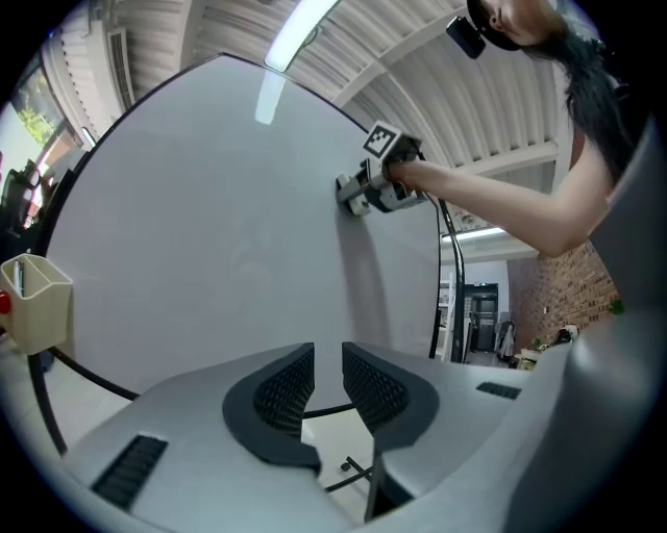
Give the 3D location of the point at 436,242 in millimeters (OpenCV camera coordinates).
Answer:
(504, -116, 694)

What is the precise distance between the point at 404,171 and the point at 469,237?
2873mm

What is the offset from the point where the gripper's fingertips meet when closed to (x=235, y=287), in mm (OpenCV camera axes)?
(-171, -16, 124)

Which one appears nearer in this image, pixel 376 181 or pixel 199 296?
pixel 199 296

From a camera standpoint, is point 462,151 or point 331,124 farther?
point 462,151

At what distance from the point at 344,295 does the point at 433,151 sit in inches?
83.42

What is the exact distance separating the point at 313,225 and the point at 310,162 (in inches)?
6.37

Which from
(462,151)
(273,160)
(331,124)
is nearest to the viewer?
(273,160)

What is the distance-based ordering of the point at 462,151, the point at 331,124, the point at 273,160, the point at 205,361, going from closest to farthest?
1. the point at 205,361
2. the point at 273,160
3. the point at 331,124
4. the point at 462,151

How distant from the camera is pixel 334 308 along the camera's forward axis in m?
0.337

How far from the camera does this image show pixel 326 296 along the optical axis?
1.081 ft

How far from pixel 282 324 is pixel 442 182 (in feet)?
1.273

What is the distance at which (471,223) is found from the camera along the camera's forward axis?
1938mm

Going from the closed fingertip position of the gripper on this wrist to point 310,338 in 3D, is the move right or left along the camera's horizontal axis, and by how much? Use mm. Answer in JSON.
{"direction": "left", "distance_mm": 56}

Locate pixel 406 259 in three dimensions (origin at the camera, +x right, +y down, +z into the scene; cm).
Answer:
(25.3, -2.0, 51.6)

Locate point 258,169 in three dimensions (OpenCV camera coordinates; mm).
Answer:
(-149, -193, 268)

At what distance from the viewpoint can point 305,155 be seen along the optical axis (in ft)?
1.086

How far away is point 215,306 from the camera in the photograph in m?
0.214

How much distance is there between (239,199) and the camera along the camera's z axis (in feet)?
0.808

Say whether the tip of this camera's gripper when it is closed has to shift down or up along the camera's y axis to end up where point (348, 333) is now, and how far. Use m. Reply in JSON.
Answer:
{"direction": "down", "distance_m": 0.108}

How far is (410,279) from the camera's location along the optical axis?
516 millimetres

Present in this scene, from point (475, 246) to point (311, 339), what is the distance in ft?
11.237

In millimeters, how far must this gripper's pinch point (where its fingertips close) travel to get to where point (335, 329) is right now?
240

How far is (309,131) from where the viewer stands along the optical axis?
1.121ft

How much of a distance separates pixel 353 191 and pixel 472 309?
445.0 cm

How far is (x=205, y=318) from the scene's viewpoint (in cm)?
20.4

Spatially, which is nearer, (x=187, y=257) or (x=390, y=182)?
(x=187, y=257)
